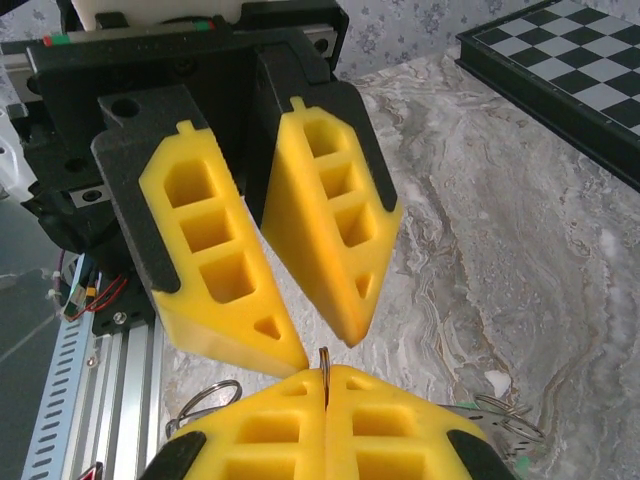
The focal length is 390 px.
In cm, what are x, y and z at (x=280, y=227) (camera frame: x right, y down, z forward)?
(-1.3, -0.4, 12.6)

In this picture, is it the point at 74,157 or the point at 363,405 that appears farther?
the point at 74,157

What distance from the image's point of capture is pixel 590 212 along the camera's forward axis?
39.3 centimetres

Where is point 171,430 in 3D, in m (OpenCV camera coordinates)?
(-0.133, 0.169, 0.343)

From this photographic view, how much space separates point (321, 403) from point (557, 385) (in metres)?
0.304

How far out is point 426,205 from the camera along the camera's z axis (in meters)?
0.445

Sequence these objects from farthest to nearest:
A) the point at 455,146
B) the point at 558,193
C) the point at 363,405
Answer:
the point at 455,146 → the point at 558,193 → the point at 363,405

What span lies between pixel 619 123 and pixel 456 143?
0.168 m

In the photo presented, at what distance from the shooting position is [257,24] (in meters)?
0.120

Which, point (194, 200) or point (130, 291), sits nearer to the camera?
point (194, 200)

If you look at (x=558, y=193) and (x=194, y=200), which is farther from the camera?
(x=558, y=193)

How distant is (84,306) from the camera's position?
17.65 inches

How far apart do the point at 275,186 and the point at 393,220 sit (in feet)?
0.123

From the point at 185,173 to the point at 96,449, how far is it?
1.213ft

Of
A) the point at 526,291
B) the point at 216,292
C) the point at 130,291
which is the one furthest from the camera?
the point at 130,291

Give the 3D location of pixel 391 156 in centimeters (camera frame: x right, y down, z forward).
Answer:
(9.2, -11.0, 51.1)

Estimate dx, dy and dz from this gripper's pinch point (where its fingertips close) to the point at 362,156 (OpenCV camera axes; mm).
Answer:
(10, -58, 14)

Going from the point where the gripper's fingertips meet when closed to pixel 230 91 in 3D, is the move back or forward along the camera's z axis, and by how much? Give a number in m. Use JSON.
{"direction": "forward", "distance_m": 0.019}

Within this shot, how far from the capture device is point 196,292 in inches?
3.27

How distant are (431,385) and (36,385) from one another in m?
0.401

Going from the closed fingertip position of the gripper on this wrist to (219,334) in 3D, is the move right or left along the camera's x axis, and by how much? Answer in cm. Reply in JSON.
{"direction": "left", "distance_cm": 2.3}

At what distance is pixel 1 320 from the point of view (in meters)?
0.477

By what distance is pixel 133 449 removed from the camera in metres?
0.340

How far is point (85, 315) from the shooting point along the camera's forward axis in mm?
450

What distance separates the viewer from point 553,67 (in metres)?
0.489

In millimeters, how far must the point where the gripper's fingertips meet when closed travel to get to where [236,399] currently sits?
287

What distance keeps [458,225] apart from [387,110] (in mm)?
242
